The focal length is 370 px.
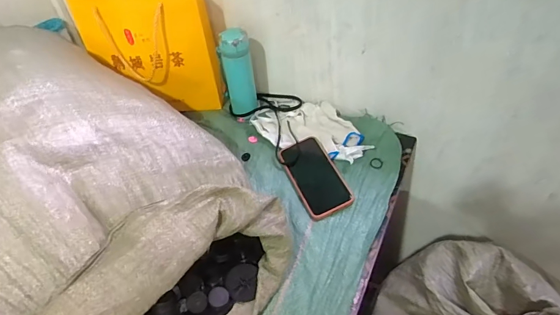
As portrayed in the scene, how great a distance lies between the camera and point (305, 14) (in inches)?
26.36

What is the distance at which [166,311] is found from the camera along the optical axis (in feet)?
1.549

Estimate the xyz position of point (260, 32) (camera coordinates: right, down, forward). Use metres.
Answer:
(-0.040, -0.252, 0.747)

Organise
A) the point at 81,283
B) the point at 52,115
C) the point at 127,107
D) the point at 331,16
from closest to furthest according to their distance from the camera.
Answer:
1. the point at 81,283
2. the point at 52,115
3. the point at 127,107
4. the point at 331,16

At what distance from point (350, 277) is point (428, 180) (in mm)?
339

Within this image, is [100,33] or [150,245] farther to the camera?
[100,33]

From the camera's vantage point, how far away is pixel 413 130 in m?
0.729

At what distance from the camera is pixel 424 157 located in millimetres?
746

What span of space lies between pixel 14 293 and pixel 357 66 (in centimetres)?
61.4

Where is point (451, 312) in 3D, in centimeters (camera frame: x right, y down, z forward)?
(25.1, 22.8, 54.2)

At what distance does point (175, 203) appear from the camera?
0.460m

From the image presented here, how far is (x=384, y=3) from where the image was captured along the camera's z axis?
1.926 feet

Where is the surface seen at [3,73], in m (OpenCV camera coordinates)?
(-0.380, -0.116, 0.510)

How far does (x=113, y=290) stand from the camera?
40.0 cm

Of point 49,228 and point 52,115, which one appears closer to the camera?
point 49,228

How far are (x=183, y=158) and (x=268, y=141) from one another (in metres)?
0.183

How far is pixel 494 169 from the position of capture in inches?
26.36

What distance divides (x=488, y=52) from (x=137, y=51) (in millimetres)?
611

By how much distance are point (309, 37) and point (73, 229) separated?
0.501 m

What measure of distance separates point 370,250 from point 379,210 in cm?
7.2

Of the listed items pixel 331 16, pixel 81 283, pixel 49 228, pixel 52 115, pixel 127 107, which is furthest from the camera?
pixel 331 16

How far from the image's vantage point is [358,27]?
0.637 m

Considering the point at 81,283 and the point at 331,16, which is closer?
the point at 81,283
